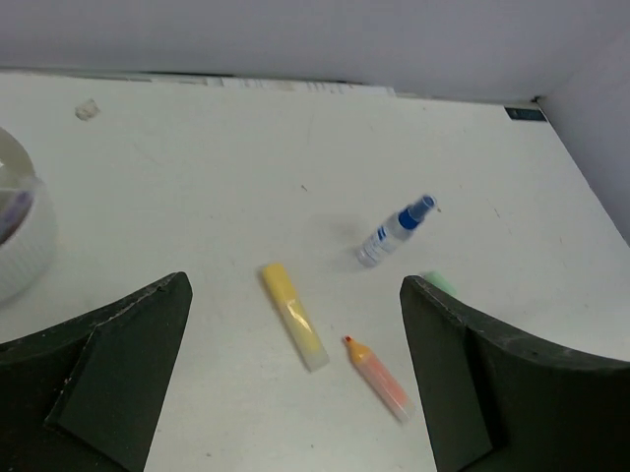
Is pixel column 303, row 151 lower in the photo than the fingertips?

No.

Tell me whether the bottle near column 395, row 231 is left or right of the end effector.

Right!

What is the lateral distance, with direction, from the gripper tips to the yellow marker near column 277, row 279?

Best guess: 28 millimetres left.

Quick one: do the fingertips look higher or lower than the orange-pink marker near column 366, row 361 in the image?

The fingertips are higher in the image.

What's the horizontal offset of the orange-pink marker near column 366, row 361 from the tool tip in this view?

My estimate is 67 millimetres right.

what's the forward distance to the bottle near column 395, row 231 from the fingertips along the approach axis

The bottle near column 395, row 231: 183 millimetres.

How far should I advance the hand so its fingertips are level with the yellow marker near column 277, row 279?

I'd say 143 millimetres.

